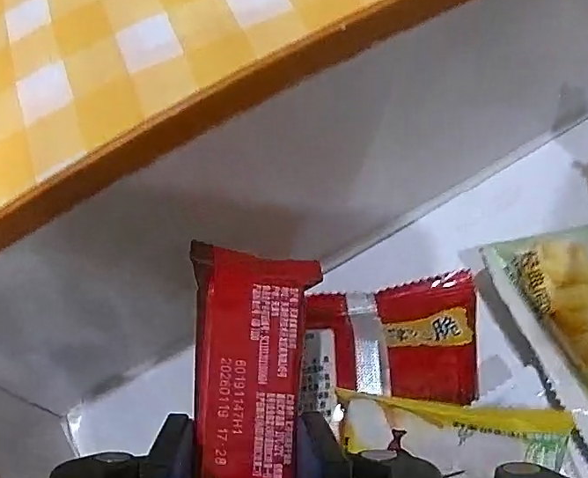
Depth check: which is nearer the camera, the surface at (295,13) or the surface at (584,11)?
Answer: Going with the surface at (584,11).
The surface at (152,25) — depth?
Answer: The depth is 30.2cm.
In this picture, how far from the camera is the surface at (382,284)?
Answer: Maybe 23.0cm.
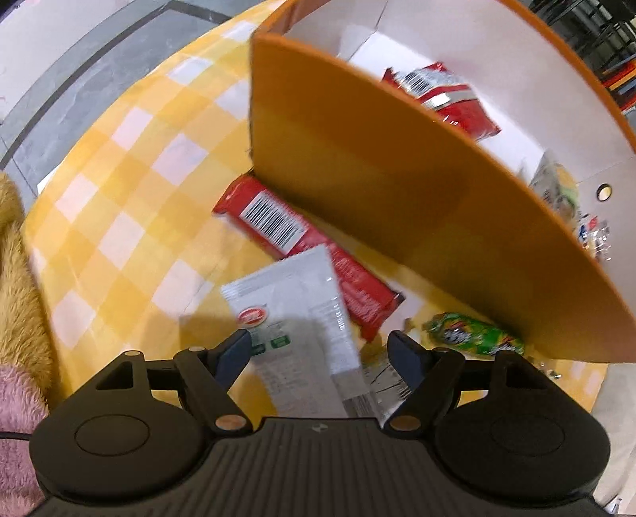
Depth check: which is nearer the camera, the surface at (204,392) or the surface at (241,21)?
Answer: Going with the surface at (204,392).
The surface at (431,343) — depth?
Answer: The depth is 18.0cm.
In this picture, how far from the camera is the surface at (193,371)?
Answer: Maybe 8.3cm.
